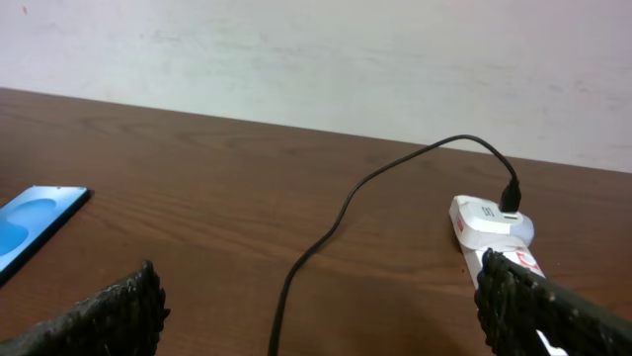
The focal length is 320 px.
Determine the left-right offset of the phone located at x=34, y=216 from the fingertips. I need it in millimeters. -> 308 millimeters to the left
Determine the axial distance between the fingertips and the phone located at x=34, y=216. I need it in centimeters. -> 22.5 centimeters
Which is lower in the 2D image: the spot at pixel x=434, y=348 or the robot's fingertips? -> the spot at pixel x=434, y=348
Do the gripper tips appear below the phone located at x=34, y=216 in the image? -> yes
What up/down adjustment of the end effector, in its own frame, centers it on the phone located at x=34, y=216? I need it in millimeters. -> 113 millimeters down
